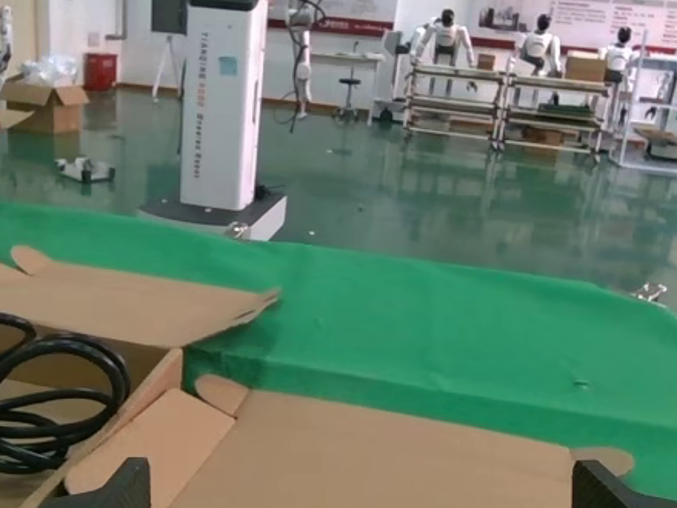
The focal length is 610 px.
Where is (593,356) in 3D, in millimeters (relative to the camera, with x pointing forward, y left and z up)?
(602, -248, -99)

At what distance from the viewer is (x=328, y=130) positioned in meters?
6.07

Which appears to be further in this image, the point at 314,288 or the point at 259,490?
the point at 314,288

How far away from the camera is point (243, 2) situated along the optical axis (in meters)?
2.32

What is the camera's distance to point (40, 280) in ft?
1.99

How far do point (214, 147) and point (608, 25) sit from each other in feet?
16.89

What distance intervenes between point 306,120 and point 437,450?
6.12 meters

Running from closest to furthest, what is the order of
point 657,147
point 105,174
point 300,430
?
point 300,430
point 105,174
point 657,147

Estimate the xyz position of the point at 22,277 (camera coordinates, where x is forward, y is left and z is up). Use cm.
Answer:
(61.0, 32.7, -2.5)

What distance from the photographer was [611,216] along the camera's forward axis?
4248mm

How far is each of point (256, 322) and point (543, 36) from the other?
6042 millimetres

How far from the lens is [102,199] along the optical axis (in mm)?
3562

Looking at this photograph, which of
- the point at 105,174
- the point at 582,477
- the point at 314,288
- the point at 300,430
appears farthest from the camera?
the point at 105,174

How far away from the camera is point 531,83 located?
18.840ft

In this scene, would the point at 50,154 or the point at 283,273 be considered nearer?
the point at 283,273

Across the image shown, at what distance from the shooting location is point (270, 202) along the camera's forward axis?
2.87 meters

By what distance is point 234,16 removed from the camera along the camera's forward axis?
7.639 ft

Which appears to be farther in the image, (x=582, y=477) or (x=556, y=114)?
(x=556, y=114)

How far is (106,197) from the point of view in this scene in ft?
11.81

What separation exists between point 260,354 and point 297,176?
3.97 metres

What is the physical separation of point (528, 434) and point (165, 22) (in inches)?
262.04

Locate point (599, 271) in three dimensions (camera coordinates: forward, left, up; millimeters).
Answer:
(3264, -1387, -92)

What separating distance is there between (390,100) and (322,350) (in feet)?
20.17
